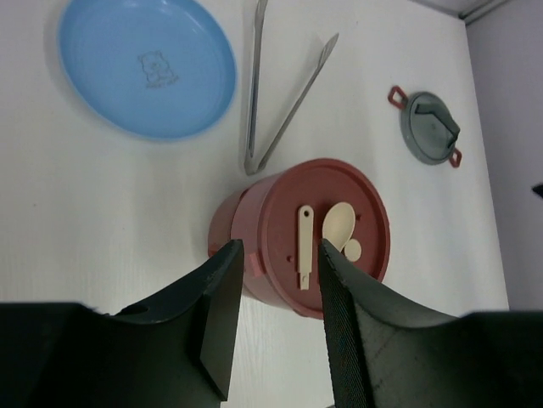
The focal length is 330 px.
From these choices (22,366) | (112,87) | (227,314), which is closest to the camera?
(22,366)

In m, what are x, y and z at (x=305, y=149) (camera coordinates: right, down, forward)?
(0.044, -0.084, 0.503)

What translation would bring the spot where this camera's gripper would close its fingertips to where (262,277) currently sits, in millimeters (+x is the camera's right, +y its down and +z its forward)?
(-12, 41, 126)

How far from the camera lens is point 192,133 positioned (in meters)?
0.402

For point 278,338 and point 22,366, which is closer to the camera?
point 22,366

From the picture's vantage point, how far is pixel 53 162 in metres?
0.345

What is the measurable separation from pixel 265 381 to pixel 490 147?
716 mm

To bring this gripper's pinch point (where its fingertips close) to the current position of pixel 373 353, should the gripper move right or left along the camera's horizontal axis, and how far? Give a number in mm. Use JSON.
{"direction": "right", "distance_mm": 17}

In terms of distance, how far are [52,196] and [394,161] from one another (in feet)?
1.696

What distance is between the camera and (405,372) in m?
0.052

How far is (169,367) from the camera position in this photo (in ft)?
0.191

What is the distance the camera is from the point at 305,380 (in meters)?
0.455

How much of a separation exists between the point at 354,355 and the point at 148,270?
346mm

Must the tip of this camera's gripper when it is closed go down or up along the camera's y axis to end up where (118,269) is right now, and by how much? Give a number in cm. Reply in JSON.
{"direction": "down", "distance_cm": 5.2}

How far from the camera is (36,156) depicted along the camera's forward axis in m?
0.338

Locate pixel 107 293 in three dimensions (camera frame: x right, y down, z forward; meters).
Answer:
(-0.181, 0.096, 0.353)

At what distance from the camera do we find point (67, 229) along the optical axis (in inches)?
13.51

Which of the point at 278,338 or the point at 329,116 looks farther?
the point at 329,116

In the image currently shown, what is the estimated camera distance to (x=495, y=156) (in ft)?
2.497

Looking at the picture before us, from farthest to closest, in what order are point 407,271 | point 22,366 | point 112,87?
point 407,271, point 112,87, point 22,366

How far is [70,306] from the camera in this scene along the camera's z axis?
1.42 inches

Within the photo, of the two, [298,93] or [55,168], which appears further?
[298,93]

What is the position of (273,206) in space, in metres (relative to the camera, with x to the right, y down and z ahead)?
(-0.002, 0.002, 0.281)

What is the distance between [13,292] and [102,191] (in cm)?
12.6

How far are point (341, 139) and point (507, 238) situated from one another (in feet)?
1.666

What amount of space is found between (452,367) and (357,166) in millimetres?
531

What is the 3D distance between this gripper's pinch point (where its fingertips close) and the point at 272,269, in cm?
12.4
